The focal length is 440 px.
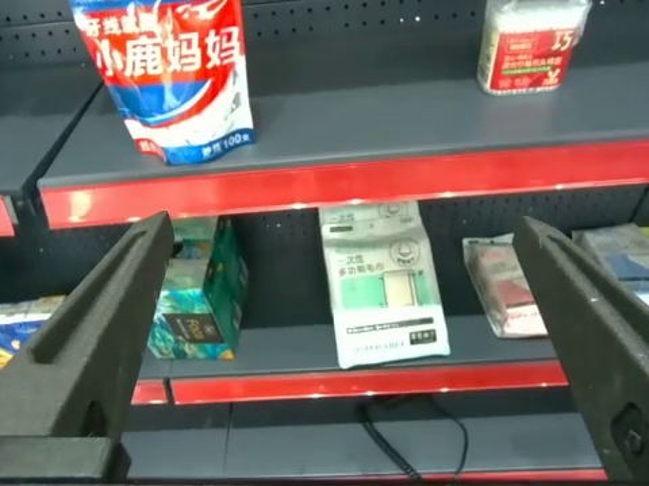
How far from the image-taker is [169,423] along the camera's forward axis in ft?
3.53

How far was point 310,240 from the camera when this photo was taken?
2.908ft

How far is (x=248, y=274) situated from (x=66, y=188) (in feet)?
1.56

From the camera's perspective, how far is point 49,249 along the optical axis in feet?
2.81

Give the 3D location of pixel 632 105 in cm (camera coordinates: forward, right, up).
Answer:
(39.8, 27.0, 12.0)

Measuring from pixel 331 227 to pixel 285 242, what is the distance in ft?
0.52

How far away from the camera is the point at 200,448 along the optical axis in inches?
40.60

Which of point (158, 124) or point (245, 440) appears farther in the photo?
point (245, 440)

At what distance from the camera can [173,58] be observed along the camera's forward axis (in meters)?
0.36

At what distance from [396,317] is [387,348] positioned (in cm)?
5.1

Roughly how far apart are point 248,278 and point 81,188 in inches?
18.46

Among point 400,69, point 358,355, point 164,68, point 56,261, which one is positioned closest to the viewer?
point 164,68

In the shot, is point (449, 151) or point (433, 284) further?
point (433, 284)

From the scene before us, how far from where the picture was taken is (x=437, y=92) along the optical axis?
47.1cm

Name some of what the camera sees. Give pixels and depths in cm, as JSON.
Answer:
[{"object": "blue-and-red pouch", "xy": [169, 74], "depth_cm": 37.0}]

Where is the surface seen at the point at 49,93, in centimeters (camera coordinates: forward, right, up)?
(56.1, -35.1, 19.1)

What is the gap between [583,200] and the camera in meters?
0.85

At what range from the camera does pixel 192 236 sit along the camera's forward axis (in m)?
0.68
